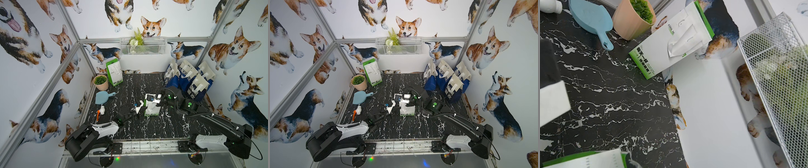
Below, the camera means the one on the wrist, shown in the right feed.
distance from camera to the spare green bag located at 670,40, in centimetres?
50.6 centimetres

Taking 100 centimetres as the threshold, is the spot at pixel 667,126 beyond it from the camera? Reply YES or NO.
NO

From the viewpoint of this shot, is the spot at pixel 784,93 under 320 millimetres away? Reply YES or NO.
NO

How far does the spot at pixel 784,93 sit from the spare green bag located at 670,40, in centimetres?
31.8 centimetres

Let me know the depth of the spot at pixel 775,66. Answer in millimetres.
415 millimetres

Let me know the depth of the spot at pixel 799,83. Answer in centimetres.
38.8 centimetres

